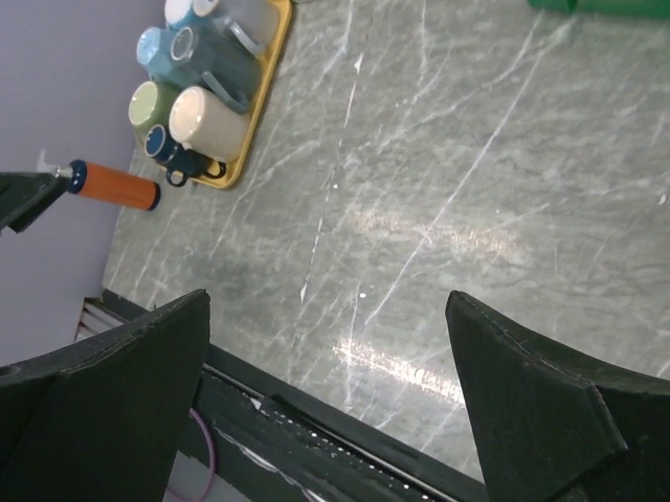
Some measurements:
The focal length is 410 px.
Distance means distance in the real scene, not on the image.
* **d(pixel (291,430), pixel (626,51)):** 0.524 m
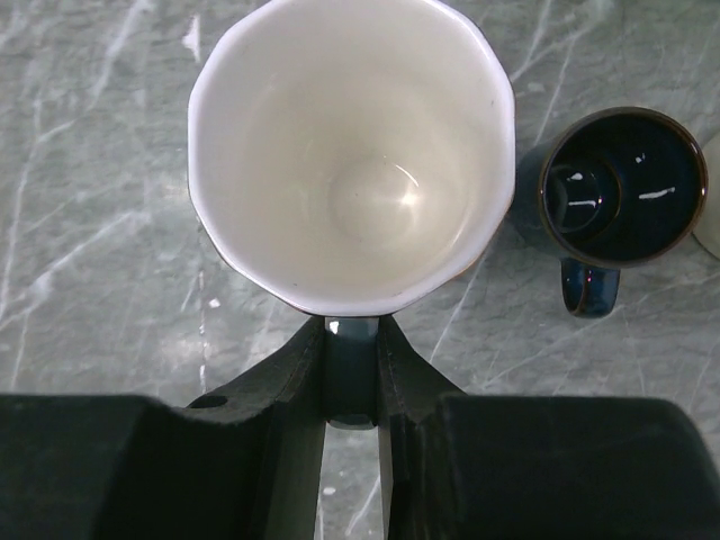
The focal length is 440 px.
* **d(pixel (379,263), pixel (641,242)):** 0.135 m
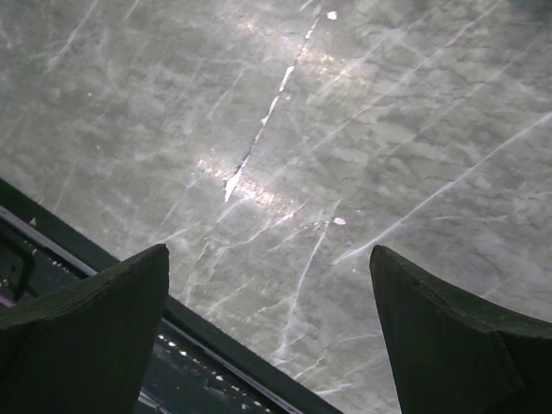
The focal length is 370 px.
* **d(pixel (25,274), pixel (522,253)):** 0.424 m
